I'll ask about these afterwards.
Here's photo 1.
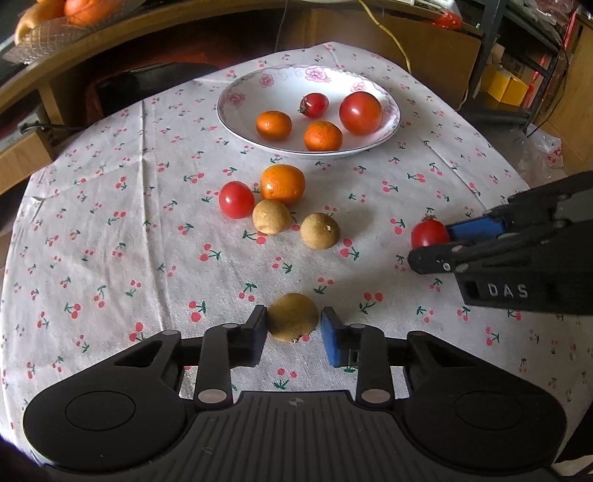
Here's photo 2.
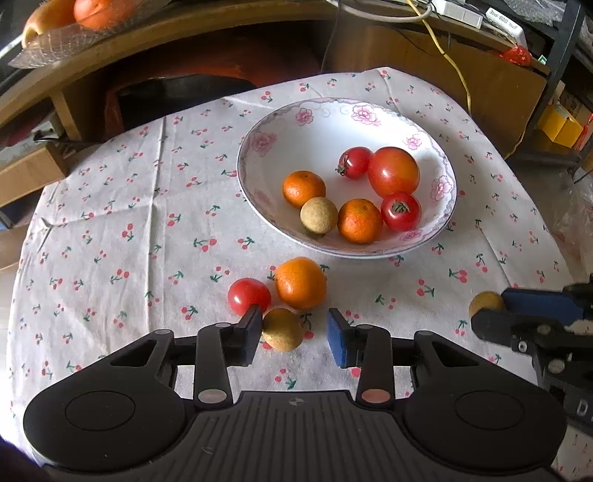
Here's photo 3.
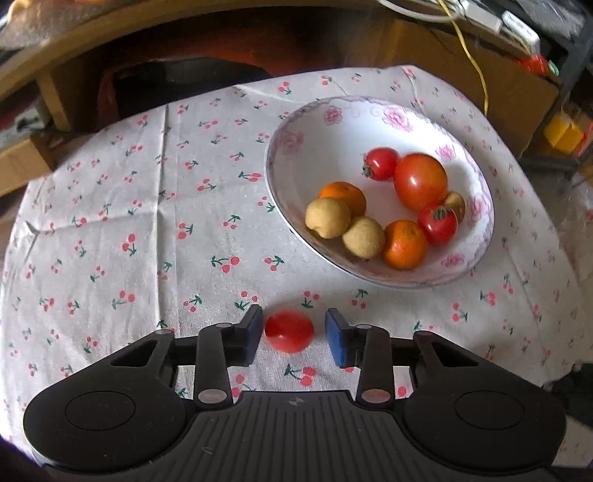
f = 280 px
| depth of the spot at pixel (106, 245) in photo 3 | 181mm |
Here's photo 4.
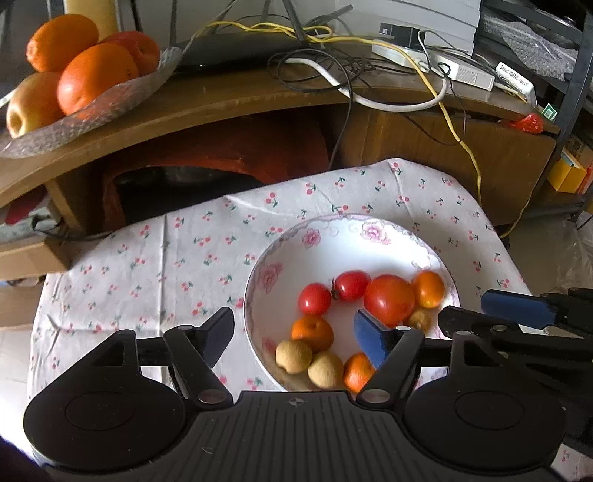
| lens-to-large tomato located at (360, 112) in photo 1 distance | 229mm |
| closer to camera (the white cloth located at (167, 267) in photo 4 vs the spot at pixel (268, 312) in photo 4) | the spot at pixel (268, 312) in photo 4 |
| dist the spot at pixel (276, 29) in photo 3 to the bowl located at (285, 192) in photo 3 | 291mm |
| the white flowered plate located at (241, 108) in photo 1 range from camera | 263mm |
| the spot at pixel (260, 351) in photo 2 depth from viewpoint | 173mm |
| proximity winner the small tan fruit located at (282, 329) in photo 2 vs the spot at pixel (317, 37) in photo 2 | the small tan fruit located at (282, 329) in photo 2 |
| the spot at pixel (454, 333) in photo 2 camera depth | 174mm |
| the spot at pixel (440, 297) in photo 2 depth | 189mm |
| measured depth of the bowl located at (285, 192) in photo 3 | 182mm |
